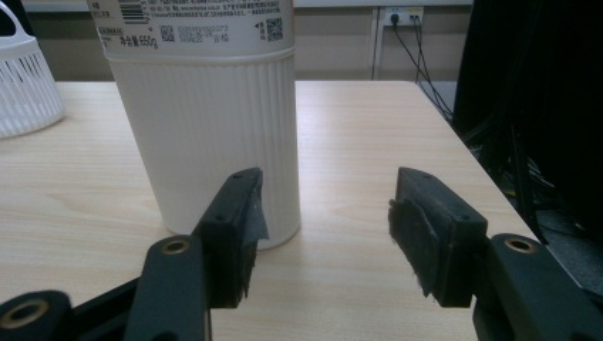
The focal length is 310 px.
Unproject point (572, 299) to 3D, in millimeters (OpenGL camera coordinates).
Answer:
(45, -21, -51)

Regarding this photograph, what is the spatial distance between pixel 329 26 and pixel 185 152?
152.6cm

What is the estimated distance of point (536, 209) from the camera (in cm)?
118.5

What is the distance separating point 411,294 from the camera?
16.4 centimetres

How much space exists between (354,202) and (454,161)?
11.7 centimetres

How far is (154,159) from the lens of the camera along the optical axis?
176mm

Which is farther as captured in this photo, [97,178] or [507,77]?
[507,77]

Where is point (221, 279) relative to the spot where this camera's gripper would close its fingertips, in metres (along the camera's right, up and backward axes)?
(-0.028, -0.019, 0.039)

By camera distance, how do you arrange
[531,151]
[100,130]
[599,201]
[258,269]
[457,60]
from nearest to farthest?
1. [258,269]
2. [100,130]
3. [599,201]
4. [531,151]
5. [457,60]

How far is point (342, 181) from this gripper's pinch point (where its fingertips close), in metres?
0.150

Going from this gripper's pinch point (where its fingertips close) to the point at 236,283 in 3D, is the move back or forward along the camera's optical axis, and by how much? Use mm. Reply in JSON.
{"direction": "back", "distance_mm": 38}

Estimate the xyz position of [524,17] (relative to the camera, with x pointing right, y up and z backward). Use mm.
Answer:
(753, 517, -1036)

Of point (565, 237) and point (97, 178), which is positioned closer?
point (97, 178)

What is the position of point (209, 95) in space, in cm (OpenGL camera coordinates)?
(-4.3, 3.5, -14.5)

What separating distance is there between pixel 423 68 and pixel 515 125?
0.580m

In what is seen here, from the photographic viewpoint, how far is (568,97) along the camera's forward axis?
1003 mm

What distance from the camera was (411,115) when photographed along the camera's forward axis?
37.9 cm

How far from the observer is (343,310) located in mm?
158

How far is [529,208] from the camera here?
1125 mm

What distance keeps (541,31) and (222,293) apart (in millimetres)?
1305

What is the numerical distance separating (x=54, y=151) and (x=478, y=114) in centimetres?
139.5

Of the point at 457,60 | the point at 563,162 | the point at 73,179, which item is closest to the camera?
the point at 73,179

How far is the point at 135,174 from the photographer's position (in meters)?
0.275

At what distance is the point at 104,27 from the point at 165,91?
38 mm

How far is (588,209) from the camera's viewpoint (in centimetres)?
101.3

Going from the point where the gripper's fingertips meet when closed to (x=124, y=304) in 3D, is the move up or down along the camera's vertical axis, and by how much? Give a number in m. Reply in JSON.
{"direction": "down", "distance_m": 0.021}

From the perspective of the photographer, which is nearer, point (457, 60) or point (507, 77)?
point (507, 77)
